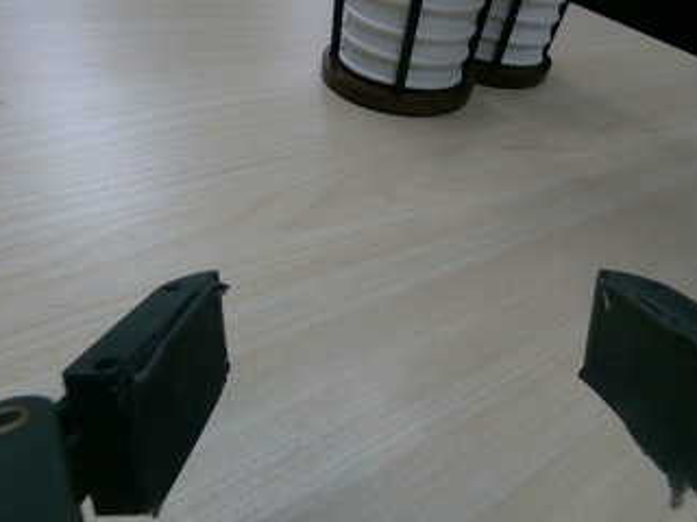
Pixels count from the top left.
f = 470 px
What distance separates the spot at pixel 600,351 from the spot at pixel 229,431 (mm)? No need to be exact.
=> About 104 mm.
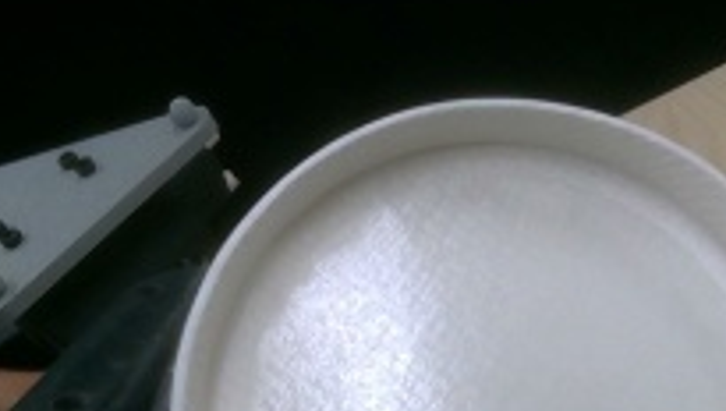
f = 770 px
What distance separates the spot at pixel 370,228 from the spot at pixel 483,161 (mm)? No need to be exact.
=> About 15 mm.
